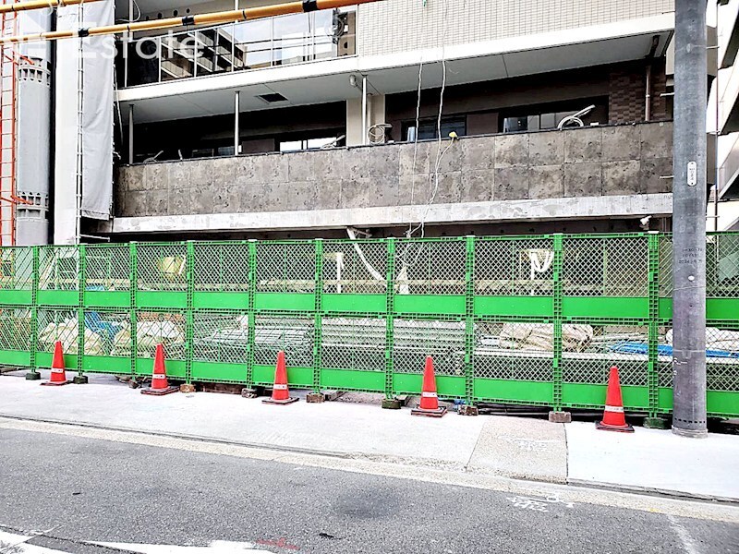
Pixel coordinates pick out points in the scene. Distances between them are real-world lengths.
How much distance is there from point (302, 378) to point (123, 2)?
49.9ft

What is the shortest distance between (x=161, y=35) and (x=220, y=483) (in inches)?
631

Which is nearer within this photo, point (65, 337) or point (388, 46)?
point (65, 337)

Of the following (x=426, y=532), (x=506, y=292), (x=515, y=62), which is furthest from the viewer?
(x=515, y=62)

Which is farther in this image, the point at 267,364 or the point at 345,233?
the point at 345,233

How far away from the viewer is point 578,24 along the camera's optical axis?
42.9 ft

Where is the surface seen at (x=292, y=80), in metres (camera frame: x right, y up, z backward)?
(-2.07, 5.28, -15.62)

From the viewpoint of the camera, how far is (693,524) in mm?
4590

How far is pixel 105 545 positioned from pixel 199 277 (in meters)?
6.12

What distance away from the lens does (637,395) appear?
748cm

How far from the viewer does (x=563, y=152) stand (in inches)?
491

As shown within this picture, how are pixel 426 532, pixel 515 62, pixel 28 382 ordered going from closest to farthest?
pixel 426 532
pixel 28 382
pixel 515 62

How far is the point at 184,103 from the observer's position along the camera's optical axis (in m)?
17.5

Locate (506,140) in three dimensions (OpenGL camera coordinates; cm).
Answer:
(304, 302, -1286)

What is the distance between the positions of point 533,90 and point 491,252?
9124 millimetres

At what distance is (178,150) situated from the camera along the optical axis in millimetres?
19094

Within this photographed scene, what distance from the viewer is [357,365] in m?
8.77

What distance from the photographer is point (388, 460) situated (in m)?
6.30

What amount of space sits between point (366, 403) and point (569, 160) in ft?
23.2

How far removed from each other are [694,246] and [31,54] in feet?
56.9

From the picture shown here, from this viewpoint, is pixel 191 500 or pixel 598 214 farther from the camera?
pixel 598 214

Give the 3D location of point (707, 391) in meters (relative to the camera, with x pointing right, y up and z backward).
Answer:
(4.18, -1.41, -7.19)

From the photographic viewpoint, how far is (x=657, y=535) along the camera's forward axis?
4.39 metres
